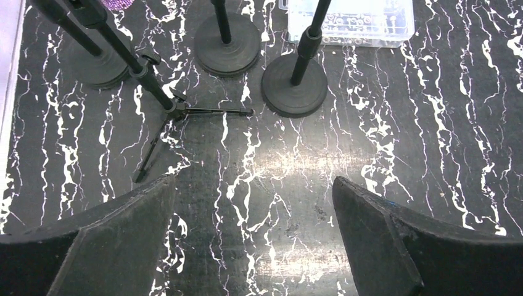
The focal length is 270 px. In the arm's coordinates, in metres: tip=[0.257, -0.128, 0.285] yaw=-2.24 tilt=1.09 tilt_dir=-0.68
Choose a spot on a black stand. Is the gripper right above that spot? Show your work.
Black stand: at (227, 49)
Going straight down, the gripper lands at: (250, 199)
Error right in the image ~ -0.039 m
Error up in the image ~ 0.241 m
Image right, in the arm's axes = (cos(yaw), sin(yaw)) = (cos(-2.24), sin(-2.24)) = (-0.620, -0.784)
Image up, in the arm's axes = (-sin(yaw), cos(yaw)) = (0.784, -0.620)
Move = error right * image right + error up * image up = -0.039 * (-0.620, -0.784) + 0.241 * (0.784, -0.620) = (0.213, -0.119) m
New position = tip + move = (0.257, -0.128) + (0.213, -0.119) = (0.470, -0.247) m
Distance to move = sqrt(0.213**2 + (-0.119)**2) = 0.244 m
Lined up (within 0.02 m)? 0.244 >= 0.02, so no
